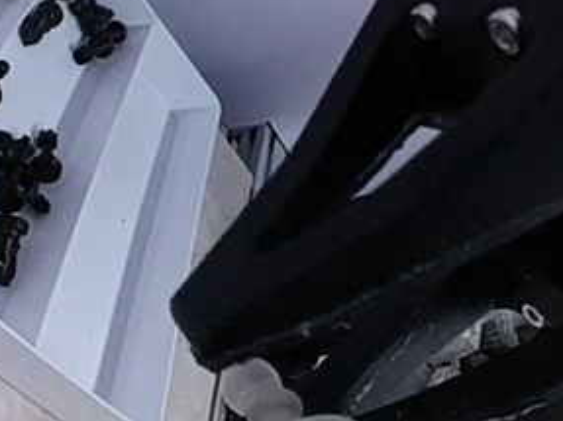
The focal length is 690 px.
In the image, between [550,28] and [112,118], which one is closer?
[550,28]

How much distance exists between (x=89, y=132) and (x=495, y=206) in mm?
319

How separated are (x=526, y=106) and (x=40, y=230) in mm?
289

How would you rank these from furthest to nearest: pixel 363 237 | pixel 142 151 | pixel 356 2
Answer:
pixel 356 2, pixel 142 151, pixel 363 237

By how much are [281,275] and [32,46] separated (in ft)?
1.089

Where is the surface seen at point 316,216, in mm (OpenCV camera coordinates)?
(5, 1, 104)

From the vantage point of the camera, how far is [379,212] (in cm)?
8.6

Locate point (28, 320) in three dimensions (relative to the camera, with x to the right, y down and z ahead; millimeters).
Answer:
(-110, 50, 288)

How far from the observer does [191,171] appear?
452 mm

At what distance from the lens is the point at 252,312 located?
8.8 cm

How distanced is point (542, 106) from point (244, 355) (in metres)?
0.049

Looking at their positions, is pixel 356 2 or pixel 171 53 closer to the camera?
pixel 171 53

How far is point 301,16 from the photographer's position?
590 mm

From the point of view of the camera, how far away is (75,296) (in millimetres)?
350

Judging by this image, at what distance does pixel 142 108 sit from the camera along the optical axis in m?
0.465

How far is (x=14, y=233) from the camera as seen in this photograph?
0.311 metres

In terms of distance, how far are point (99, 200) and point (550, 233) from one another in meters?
0.315

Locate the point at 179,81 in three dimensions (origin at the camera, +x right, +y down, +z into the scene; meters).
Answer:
(-0.073, -0.091, 0.484)

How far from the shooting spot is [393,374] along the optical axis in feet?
0.361

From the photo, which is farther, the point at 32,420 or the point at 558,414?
the point at 32,420

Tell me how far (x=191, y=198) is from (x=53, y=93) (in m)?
0.108

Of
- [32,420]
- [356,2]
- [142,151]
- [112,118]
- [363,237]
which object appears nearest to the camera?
[363,237]

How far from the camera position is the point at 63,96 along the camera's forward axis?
15.06 inches
